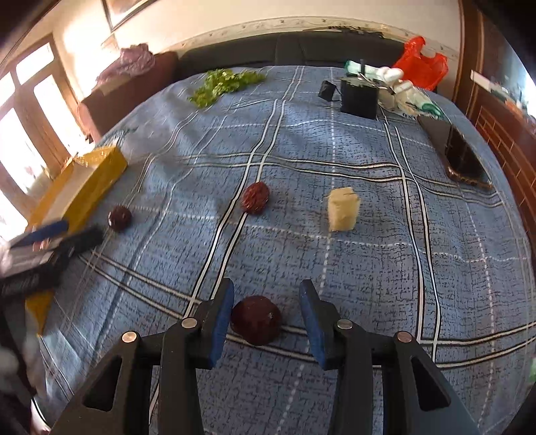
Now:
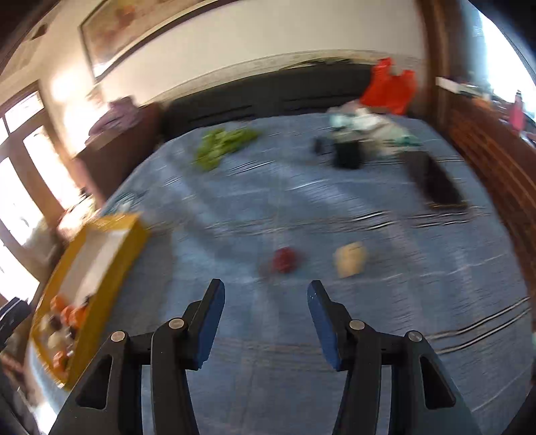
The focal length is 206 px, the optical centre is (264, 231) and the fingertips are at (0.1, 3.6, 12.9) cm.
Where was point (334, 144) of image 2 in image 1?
[347, 86]
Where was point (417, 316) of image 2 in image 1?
[419, 306]
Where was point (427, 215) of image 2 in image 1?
[444, 184]
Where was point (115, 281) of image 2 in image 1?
[80, 212]
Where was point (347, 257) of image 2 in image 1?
[339, 207]
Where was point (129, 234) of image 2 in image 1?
[103, 164]
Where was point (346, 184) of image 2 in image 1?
[352, 128]
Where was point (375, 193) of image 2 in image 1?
[386, 145]
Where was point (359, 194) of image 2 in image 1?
[366, 141]
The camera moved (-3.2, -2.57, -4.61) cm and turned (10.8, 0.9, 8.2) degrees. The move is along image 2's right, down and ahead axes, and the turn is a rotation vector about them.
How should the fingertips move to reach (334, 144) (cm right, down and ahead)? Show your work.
In image 1: (347, 86)
Lens distortion: too large to triangulate
Depth by eye ≈ 29.8 cm
Right of the camera ≈ 11.3 cm
Down from the camera ≈ -14.1 cm
From the fingertips = (right, down, depth) - fingertips = (11.3, -14.1, 29.8) - (0.1, 3.6, 12.9) = (11.2, -17.7, 16.9) cm
Would closing now pinch that exact spot? no
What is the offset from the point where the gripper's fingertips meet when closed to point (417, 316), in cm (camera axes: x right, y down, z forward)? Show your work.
In image 1: (419, 306)
Lens distortion: too large to triangulate
Depth by eye ≈ 13.9 cm
Right of the camera ≈ 14.2 cm
Down from the camera ≈ 7.9 cm
From the fingertips = (right, down, depth) - fingertips = (14.2, 7.9, 13.9) - (0.1, 3.6, 12.9) = (14.1, 4.3, 1.0) cm
Would closing now pinch that exact spot? no
